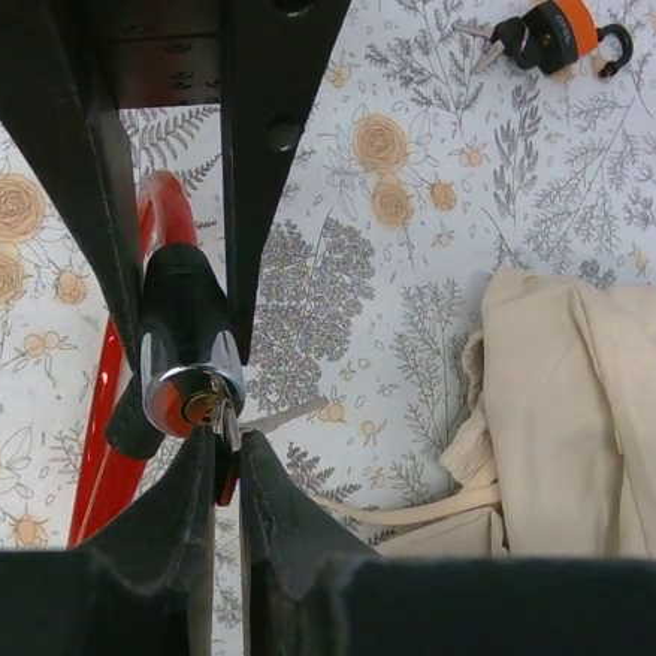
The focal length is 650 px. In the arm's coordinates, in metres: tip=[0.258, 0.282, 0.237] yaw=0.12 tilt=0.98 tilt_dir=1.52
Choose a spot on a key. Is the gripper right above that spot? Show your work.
Key: pixel (227, 429)
Going straight down, the gripper lands at: (134, 431)
Error right in the picture: about -0.002 m
Error up in the picture: about 0.004 m
Picture right, in the arm's axes = (cos(yaw), sin(yaw)) = (cos(0.12), sin(0.12)) = (0.993, 0.120)
Picture up, in the arm's axes = (-sin(yaw), cos(yaw)) = (-0.120, 0.993)
Move = error right * picture right + error up * picture up = -0.002 * (0.993, 0.120) + 0.004 * (-0.120, 0.993) = (-0.002, 0.004) m
New position = tip + move = (0.258, 0.282) + (-0.002, 0.004) = (0.256, 0.286) m
Length of the move = sqrt((-0.002)^2 + 0.004^2) = 0.004 m
Lined up (within 0.02 m)? 0.004 < 0.02, so yes
